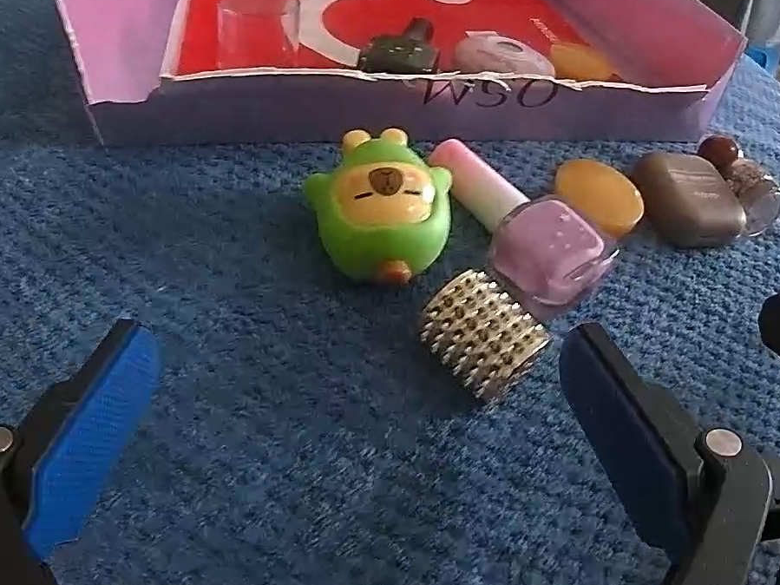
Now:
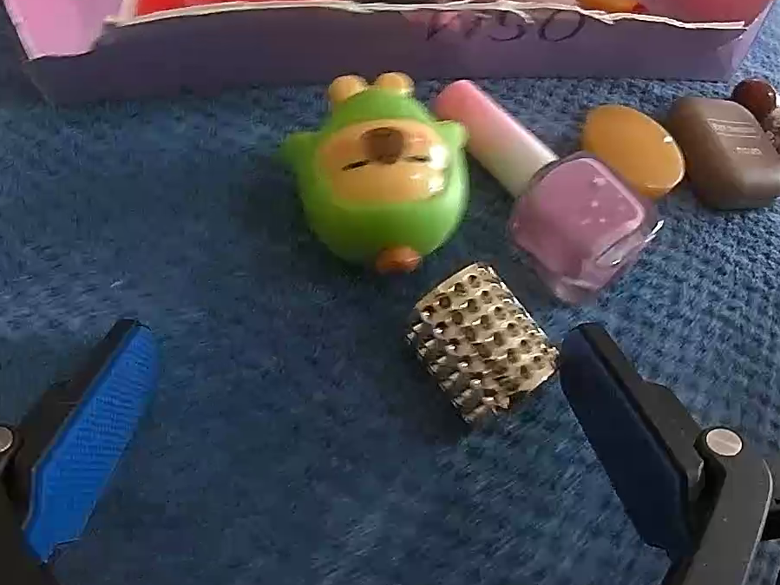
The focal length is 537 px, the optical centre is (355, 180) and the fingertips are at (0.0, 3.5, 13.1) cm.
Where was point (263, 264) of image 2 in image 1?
[285, 279]
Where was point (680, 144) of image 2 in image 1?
[643, 191]
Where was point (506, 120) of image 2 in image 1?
[487, 170]
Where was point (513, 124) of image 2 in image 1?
[493, 173]
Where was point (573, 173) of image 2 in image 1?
[543, 211]
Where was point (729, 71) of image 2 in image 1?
[696, 131]
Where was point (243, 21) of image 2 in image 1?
[271, 83]
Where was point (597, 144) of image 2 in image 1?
[565, 190]
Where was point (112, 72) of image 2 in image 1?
[162, 118]
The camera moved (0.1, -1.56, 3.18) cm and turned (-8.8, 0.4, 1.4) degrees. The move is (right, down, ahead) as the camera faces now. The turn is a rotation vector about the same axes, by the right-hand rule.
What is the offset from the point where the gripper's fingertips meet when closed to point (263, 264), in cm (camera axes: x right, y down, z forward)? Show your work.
In image 1: (285, 279)
Lens distortion: small
Without the rotation = (285, 279) rotated by (8.8, -0.4, -1.4) degrees = (284, 197)
Disparity in y = 197 - 264 = -67 px
Pixels from centre = 197 - 180 = 17 px
Depth = (focal length × move down - pixels from centre × move ahead) / disparity = (537 × (-1.56) - 17 × 3.18) / (-67) = (-837.72 - 54.06) / (-67) = -891.78 / (-67) = 13.3 cm
Right of the camera = (x - centre x) × depth / focal length = (263 - 355) × 13.3 / 537 = -2.3 cm
Down from the camera = (y - centre y) × depth / focal length = (264 - 180) × 13.3 / 537 = 2.1 cm
From the fingertips = (right, down, depth) - fingertips = (-2.3, 2.1, 13.3) - (0.0, 3.5, 13.1) = (-2.3, -1.4, 0.2) cm
Is that point where the fingertips would close? maybe
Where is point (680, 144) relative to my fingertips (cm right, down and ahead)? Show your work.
In image 1: (643, 191)
Lens distortion: too large to triangulate
Depth by eye ≈ 17.1 cm
Right of the camera ≈ 11.9 cm
Down from the camera ≈ -1.3 cm
From the fingertips = (right, down, depth) - fingertips = (11.9, -1.3, 17.1) - (0.0, 3.5, 13.1) = (11.9, -4.8, 4.0) cm
Is that point where the fingertips would close? no
